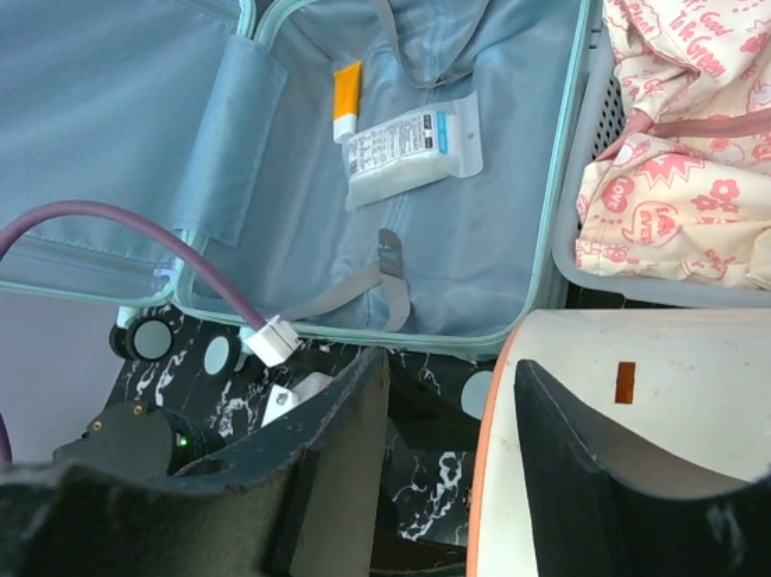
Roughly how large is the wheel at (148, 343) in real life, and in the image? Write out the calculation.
Real size ~ 4.9 cm
Endpoints: (148, 318), (148, 360)
Size in the image = 360 - 318 = 42 px
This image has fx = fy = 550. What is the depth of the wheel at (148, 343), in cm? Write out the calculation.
Depth = focal length * real size / size in the image = 550 * 4.9 / 42 = 64.2 cm
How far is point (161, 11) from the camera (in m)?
0.615
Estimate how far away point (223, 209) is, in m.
0.621
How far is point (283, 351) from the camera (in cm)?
25.5
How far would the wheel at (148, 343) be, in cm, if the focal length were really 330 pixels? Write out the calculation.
Depth = focal length * real size / size in the image = 330 * 4.9 / 42 = 38.5 cm
